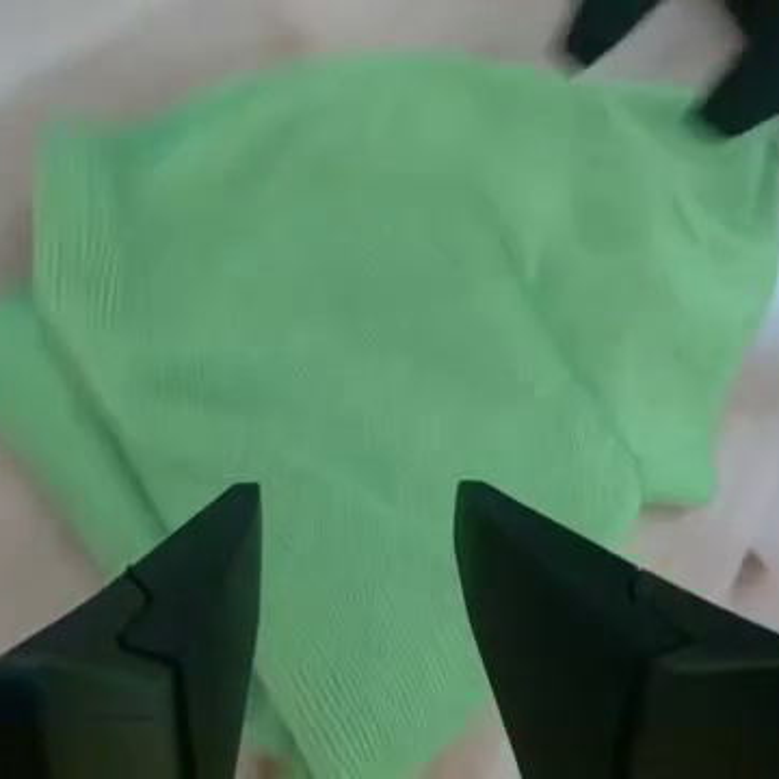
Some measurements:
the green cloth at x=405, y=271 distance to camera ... 0.24m.
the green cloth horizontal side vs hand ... Right.
